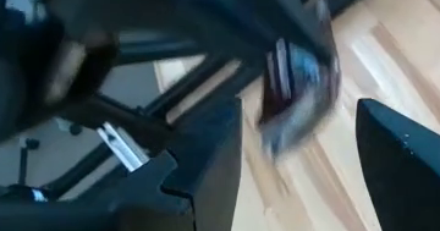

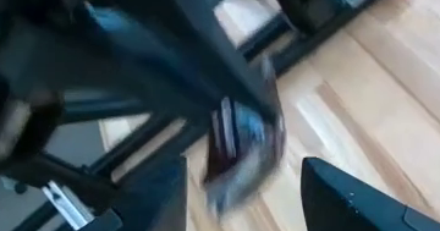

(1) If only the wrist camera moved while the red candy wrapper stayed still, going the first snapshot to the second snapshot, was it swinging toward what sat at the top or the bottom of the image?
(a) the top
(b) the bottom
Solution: a
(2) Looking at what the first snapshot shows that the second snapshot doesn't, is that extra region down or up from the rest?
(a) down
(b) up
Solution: a
